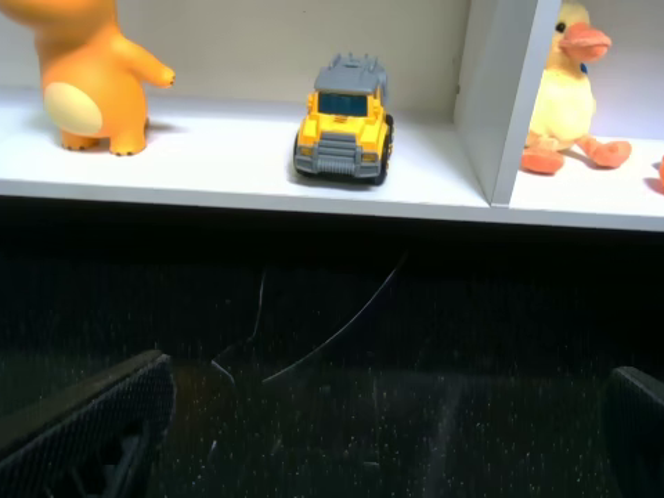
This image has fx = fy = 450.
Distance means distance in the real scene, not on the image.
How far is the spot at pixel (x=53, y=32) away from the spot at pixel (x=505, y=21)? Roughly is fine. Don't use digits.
Two hundred eighty-five millimetres.
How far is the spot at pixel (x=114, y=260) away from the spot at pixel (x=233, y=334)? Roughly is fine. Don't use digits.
One hundred forty-one millimetres.
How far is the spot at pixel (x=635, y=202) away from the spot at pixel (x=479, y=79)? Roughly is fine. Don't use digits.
One hundred forty-eight millimetres.
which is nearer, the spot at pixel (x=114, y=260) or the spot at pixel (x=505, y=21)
The spot at pixel (x=505, y=21).
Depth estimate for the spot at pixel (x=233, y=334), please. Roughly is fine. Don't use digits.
Three hundred sixteen millimetres.
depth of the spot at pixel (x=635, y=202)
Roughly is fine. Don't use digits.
Three hundred millimetres.
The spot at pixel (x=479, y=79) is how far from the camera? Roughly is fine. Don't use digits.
Three hundred forty-three millimetres.
